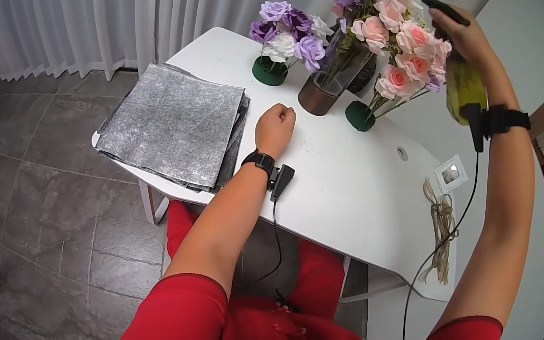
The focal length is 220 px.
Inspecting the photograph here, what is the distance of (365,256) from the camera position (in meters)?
0.455

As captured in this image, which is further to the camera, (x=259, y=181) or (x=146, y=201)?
(x=146, y=201)

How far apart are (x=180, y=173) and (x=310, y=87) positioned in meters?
0.389

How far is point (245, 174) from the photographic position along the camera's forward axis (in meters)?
0.377

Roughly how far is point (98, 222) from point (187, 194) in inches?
35.59

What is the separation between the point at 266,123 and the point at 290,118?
0.052m

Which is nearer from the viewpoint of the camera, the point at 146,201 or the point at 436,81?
the point at 436,81

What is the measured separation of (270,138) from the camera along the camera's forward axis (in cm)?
42.7

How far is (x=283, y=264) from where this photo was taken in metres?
1.157

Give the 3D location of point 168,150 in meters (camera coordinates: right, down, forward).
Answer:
(-0.200, -0.038, 0.393)

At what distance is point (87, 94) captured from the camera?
109.3 centimetres

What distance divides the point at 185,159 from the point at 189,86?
7.86 inches

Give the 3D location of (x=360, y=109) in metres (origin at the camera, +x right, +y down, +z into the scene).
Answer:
(0.272, -0.184, 0.622)

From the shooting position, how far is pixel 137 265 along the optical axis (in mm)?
863

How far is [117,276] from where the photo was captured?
792 mm

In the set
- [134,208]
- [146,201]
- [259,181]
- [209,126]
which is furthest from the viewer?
[134,208]

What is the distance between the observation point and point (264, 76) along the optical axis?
0.567 metres

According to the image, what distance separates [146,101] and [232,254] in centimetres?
37.3

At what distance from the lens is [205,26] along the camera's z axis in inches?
42.08

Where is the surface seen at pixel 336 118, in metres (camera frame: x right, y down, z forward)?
(0.191, -0.151, 0.621)

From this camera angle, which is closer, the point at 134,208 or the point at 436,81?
the point at 436,81

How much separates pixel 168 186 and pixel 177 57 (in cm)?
39.1

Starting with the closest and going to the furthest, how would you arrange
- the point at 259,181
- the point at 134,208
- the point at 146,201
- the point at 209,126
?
the point at 259,181 < the point at 209,126 < the point at 146,201 < the point at 134,208
